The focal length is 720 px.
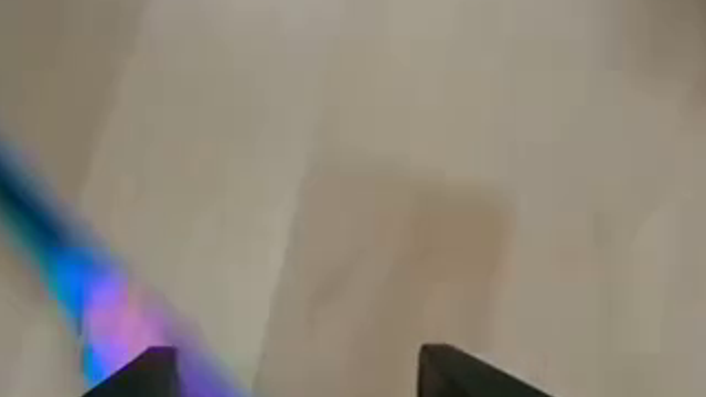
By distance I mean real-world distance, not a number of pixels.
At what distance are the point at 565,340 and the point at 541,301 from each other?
10mm

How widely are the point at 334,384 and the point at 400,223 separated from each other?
4.0 cm

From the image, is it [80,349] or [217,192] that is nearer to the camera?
[80,349]

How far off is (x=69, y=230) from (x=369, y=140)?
0.237ft

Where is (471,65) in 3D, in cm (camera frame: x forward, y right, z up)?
(18.9, 2.8, 3.3)

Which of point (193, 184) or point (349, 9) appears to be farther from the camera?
point (349, 9)

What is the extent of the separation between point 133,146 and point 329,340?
6.1 cm

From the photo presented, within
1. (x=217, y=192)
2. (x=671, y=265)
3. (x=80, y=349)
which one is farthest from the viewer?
(x=671, y=265)

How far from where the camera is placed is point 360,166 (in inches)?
6.70

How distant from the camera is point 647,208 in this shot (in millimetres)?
186

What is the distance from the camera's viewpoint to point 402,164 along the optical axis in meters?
0.173

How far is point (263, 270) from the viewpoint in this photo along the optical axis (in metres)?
0.154

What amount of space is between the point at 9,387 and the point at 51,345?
1.2cm

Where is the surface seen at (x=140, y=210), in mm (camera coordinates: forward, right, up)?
(152, -47, -3)

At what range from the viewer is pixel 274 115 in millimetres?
169

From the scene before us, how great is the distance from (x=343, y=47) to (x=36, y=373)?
0.105 m

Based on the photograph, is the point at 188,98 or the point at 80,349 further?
the point at 188,98

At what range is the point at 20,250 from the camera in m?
0.142

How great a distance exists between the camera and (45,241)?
0.472ft

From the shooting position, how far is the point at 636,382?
16.8cm

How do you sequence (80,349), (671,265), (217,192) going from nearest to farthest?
(80,349) → (217,192) → (671,265)

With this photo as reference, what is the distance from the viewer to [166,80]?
0.543 ft

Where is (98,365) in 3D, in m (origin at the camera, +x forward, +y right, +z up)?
(0.137, -0.052, -0.034)
